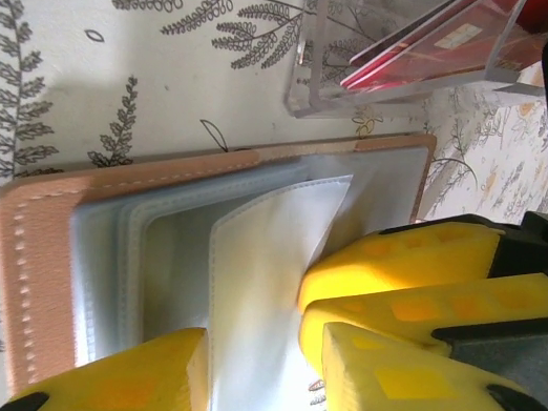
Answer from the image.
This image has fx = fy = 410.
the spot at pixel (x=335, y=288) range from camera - 0.132m.
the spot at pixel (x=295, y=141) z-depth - 0.117m.
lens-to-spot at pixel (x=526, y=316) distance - 0.090m.
